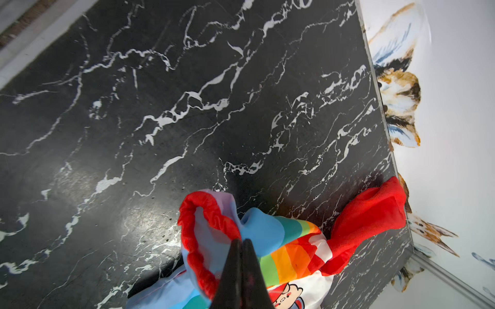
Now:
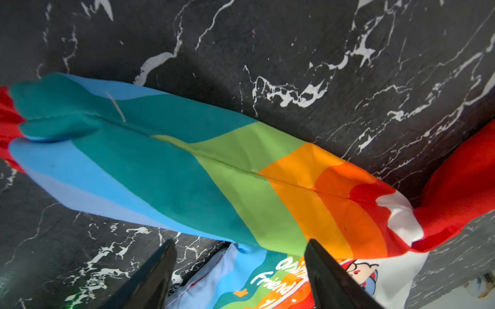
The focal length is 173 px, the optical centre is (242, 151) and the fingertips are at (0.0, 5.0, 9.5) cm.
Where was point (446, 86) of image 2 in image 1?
[324, 155]
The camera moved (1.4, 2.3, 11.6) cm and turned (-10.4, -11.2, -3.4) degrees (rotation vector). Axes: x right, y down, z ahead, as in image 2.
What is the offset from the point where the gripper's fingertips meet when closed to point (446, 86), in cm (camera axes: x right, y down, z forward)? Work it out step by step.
Same point in image 1: (324, 155)
Lens distortion: small
With the camera's turn undone = (324, 155) rotated by (10.4, 11.2, 3.4) degrees = (372, 128)
Parallax in x = 372 - 446 = -74 px
Pixels from centre = 372 - 242 = 130 px
Depth = (focal length * move right - pixels from centre * move ahead) / parallax = (173 * 1.4 - 130 * 11.6) / (-74) = (242.2 - 1508) / (-74) = -1265.8 / (-74) = 17.1 cm
Right of the camera ~ 20.3 cm
Down from the camera ~ -6.1 cm
From the fingertips = (right, down, depth) - fingertips = (20.3, -6.1, 17.1) - (0.0, 5.0, 9.5) = (20.3, -11.1, 7.6) cm
Between the fingers? no
